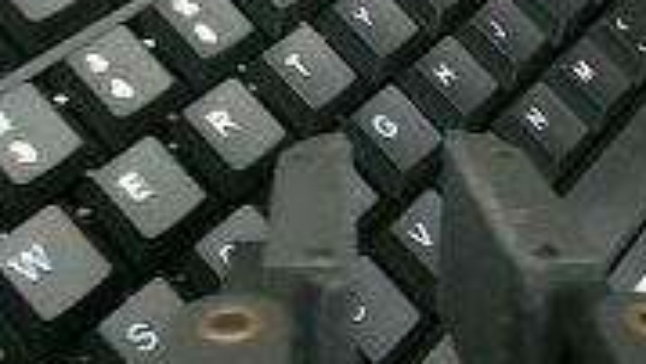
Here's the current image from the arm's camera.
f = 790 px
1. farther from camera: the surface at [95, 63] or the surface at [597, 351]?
surface at [95, 63]
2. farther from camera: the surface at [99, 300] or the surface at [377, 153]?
surface at [377, 153]
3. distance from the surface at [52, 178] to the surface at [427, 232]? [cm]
6.3
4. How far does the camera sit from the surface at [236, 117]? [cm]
13.5
